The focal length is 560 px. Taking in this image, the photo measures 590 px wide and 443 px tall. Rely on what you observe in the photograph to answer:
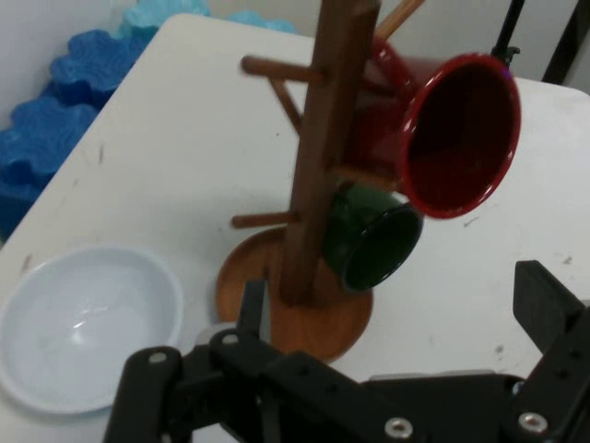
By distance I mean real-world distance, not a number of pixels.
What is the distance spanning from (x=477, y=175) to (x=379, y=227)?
0.401 ft

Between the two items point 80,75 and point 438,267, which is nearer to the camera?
point 438,267

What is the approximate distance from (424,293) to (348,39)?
0.314 metres

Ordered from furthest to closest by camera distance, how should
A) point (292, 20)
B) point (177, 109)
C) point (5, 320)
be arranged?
1. point (292, 20)
2. point (177, 109)
3. point (5, 320)

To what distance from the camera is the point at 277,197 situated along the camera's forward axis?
23.86 inches

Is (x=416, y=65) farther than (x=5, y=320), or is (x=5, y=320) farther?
(x=5, y=320)

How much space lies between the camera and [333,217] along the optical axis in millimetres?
425

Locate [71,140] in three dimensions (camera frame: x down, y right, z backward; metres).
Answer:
(-0.097, -0.272, -0.682)

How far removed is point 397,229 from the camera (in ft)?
1.543

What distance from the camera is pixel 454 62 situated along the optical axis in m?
0.317

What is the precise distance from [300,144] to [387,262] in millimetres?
162

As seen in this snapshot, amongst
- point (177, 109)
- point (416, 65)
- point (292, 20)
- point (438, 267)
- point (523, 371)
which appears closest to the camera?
point (416, 65)

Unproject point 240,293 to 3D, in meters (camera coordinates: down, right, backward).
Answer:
(0.068, -0.051, -0.514)

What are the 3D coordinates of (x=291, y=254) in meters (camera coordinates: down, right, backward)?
(0.027, -0.003, -0.453)

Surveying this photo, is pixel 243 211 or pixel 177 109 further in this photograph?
pixel 177 109

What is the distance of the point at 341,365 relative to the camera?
0.493 m

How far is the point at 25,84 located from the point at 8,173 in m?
0.147

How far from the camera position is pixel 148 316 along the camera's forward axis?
485 mm

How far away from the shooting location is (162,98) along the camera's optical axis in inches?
27.31

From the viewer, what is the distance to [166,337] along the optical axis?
44.8 centimetres

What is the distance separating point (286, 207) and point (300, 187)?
0.209 m

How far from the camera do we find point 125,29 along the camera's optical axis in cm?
86.6

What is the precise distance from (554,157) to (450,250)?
195 millimetres
